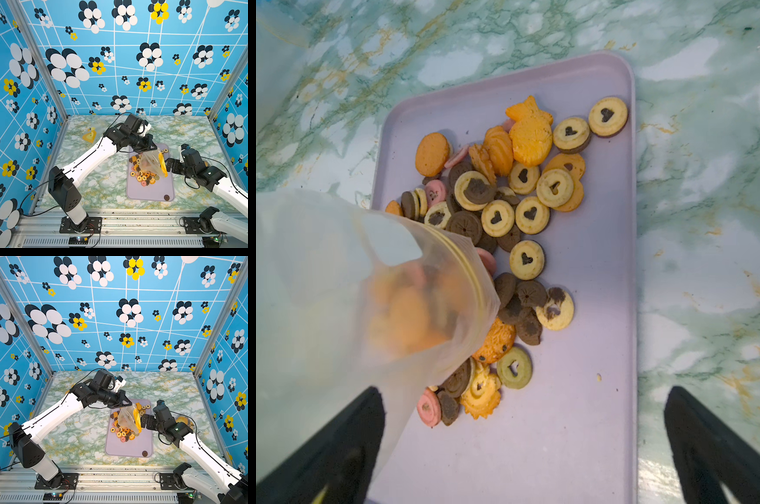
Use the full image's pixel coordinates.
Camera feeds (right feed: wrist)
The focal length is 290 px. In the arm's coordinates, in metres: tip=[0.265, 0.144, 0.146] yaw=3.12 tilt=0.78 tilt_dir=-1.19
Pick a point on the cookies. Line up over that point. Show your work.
Cookies: pixel (516, 200)
Where the gripper would land: (582, 354)
Gap right in the picture ≈ -0.050 m
Gap up in the picture ≈ 0.117 m
Picture right, in the arm's axes = (cos(yaw), sin(yaw)) = (cos(3.12), sin(3.12)) = (-1.000, 0.022)
Picture up, in the arm's axes = (-sin(yaw), cos(yaw)) = (-0.022, -1.000)
Move = gap right · picture right + gap up · picture up = -0.050 · (-1.000, 0.022) + 0.117 · (-0.022, -1.000) = (0.047, -0.118) m
Target = tip + move = (0.265, 0.144) + (0.047, -0.118) = (0.312, 0.026) m
Length of the move = √(0.047² + (-0.118)²) = 0.127 m
Already lined up (within 0.02 m)? 0.127 ≥ 0.02, so no
